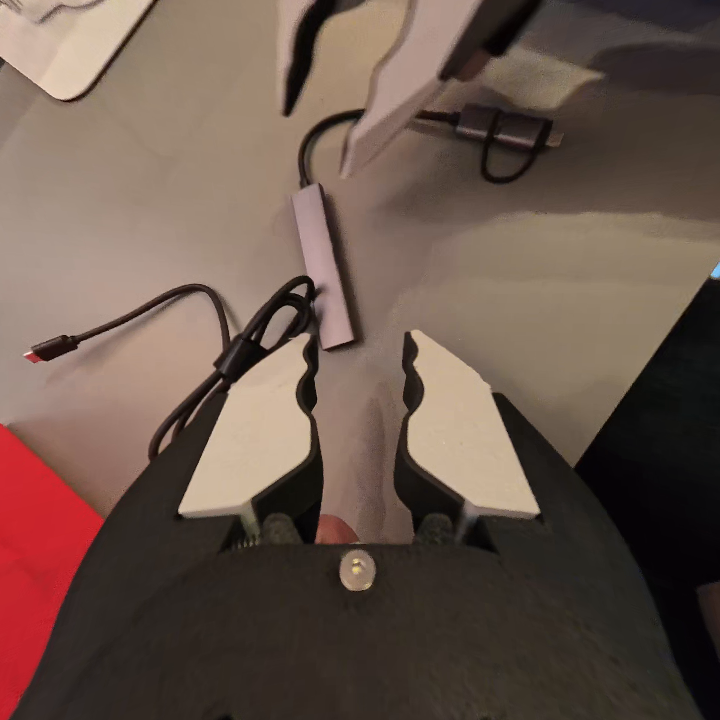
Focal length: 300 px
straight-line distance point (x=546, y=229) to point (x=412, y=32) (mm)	112
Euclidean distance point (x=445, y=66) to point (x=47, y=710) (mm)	187
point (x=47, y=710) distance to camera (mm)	39
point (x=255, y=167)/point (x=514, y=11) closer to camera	point (x=514, y=11)
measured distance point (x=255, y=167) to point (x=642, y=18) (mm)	244
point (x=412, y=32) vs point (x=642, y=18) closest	point (x=412, y=32)
